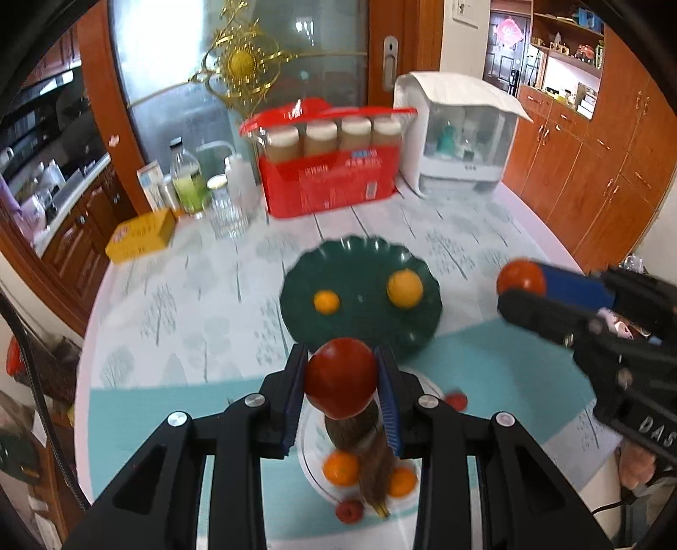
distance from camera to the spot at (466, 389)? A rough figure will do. About 31 cm.
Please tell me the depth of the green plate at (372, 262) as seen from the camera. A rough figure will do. 44 cm from the camera.
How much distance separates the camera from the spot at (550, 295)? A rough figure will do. Looks like 10 cm.
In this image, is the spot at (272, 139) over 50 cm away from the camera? No
